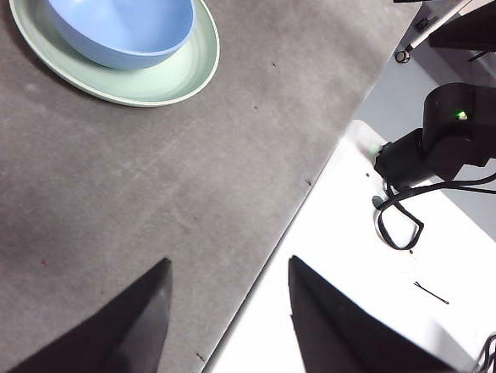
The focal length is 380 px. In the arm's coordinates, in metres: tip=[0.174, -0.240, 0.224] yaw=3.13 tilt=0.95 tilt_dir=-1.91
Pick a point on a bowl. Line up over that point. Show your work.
Bowl: at (117, 15)
Spot straight below the gripper: (118, 343)
Error right in the picture ≈ -0.051 m
Error up in the picture ≈ 0.304 m
Picture right, in the arm's axes = (cos(yaw), sin(yaw)) = (cos(3.13), sin(3.13)) = (-1.000, 0.012)
Picture up, in the arm's axes = (-sin(yaw), cos(yaw)) = (-0.012, -1.000)
Move = error right · picture right + error up · picture up = -0.051 · (-1.000, 0.012) + 0.304 · (-0.012, -1.000) = (0.047, -0.305) m
Goal = tip + move = (0.174, -0.240) + (0.047, -0.305) = (0.221, -0.545) m
Length of the move = √(0.047² + (-0.305)²) = 0.309 m
Lined up before moving (within 0.02 m)? 0.309 ≥ 0.02, so no
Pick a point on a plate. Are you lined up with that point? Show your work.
Plate: at (170, 77)
Spot straight below the gripper: (118, 343)
Error right in the picture ≈ 0.013 m
Error up in the picture ≈ 0.254 m
Picture right, in the arm's axes = (cos(yaw), sin(yaw)) = (cos(3.13), sin(3.13)) = (-1.000, 0.012)
Picture up, in the arm's axes = (-sin(yaw), cos(yaw)) = (-0.012, -1.000)
Move = error right · picture right + error up · picture up = 0.013 · (-1.000, 0.012) + 0.254 · (-0.012, -1.000) = (-0.016, -0.254) m
Goal = tip + move = (0.174, -0.240) + (-0.016, -0.254) = (0.158, -0.494) m
Length of the move = √((-0.016)² + (-0.254)²) = 0.255 m
Lined up (within 0.02 m)? 0.255 ≥ 0.02, so no
